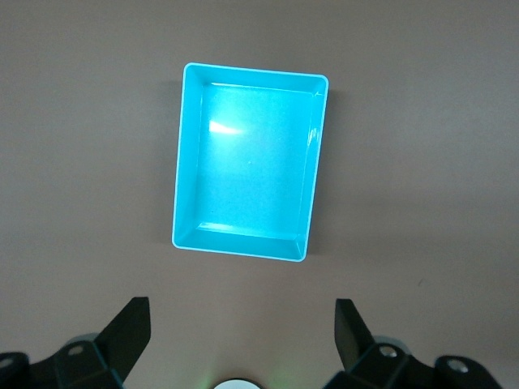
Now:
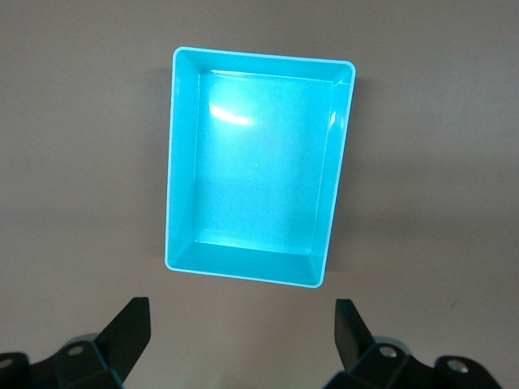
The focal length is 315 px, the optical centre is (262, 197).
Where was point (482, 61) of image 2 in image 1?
[431, 78]
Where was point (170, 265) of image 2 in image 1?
[177, 244]
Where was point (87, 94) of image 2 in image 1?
[107, 102]
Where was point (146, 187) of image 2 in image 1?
[155, 181]
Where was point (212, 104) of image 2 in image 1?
[213, 112]
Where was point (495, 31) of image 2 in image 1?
[439, 55]
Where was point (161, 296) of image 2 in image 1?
[165, 279]
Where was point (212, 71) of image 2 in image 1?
[212, 84]
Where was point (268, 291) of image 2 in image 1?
[260, 273]
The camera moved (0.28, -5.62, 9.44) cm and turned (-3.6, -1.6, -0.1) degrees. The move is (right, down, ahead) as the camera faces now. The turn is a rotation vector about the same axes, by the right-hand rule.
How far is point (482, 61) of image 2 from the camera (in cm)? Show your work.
Match in image 1: (431, 78)
Lens distortion: small
Corrected for the turn = (431, 78) rotated by (3.6, 1.6, 0.1) degrees = (447, 53)
Parallax in x = 447 - 482 = -35 px
Pixels from centre = 447 - 262 = 185 px
Depth = (focal length · move right - pixels from centre · move ahead) / parallax = (315 · 0.28 - 185 · 9.44) / (-35) = (88.2 - 1746.4) / (-35) = -1658.2 / (-35) = 47.4 cm
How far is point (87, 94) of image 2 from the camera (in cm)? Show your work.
Match in image 1: (107, 102)
Lens distortion: small
Corrected for the turn = (107, 102) rotated by (3.6, 1.6, 0.1) degrees = (115, 81)
Parallax in x = 115 - 87 = 28 px
Pixels from centre = 115 - 262 = -147 px
Depth = (focal length · move right - pixels from centre · move ahead) / parallax = (315 · 0.28 - (-147) · 9.44) / 28 = (88.2 - (-1387.68)) / 28 = 1475.88 / 28 = 52.7 cm
